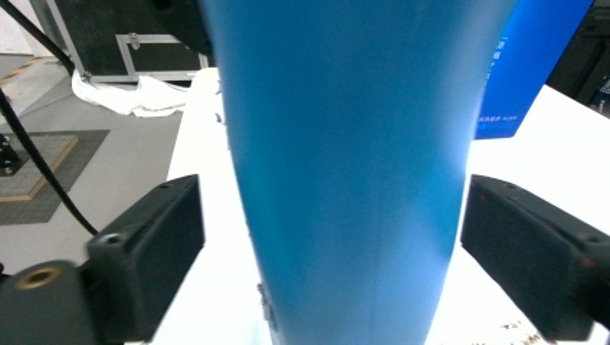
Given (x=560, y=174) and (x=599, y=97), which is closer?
(x=560, y=174)

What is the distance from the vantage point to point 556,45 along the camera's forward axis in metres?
0.297

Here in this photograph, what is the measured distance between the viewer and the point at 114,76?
1.919m

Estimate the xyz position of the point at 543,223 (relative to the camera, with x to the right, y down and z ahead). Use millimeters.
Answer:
(51, 11, 66)

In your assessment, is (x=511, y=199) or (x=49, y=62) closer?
(x=511, y=199)

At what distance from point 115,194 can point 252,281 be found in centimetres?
131.4

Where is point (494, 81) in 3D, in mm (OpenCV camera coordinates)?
(190, -91, 312)

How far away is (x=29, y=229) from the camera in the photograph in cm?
112.6

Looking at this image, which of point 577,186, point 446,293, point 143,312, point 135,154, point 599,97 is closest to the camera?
point 143,312

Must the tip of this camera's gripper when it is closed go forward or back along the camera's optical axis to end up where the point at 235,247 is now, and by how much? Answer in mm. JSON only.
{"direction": "forward", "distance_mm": 118}

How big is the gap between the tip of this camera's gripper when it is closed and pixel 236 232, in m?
0.149

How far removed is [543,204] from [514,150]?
1.047 ft

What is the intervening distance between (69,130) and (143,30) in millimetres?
678

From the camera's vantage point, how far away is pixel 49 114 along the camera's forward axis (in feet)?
5.908

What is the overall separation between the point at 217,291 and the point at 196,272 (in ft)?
0.073

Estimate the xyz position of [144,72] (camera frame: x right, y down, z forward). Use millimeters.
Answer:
(-962, -599, 1871)

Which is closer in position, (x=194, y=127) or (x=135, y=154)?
(x=194, y=127)

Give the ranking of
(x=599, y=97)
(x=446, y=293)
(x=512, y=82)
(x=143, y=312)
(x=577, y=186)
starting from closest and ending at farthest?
(x=143, y=312) → (x=446, y=293) → (x=577, y=186) → (x=512, y=82) → (x=599, y=97)

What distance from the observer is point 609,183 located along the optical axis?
0.977ft

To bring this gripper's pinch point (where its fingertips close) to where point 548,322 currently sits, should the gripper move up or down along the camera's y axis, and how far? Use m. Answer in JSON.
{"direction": "down", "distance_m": 0.023}

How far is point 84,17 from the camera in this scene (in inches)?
68.60

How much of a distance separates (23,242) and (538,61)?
1.481 metres

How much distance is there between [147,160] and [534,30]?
1.521 metres

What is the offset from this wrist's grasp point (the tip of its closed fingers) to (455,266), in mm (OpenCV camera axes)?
(99, 61, 110)

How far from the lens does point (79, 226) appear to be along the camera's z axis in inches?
44.94

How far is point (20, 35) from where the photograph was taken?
8.292ft

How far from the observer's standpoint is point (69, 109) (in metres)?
1.843
